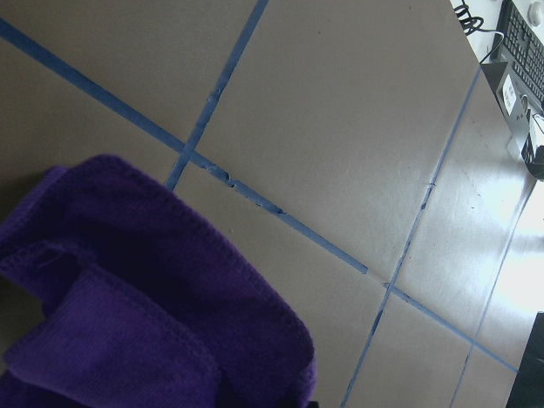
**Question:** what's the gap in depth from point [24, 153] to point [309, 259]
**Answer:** 8.1 inches

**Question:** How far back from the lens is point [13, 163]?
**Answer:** 10.5 inches

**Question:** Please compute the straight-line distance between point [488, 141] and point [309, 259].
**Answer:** 19.3 inches

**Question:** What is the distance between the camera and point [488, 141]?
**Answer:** 29.7 inches

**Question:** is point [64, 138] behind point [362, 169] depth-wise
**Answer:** No

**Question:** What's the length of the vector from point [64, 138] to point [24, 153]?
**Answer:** 1.1 inches

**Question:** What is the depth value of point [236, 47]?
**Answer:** 14.4 inches

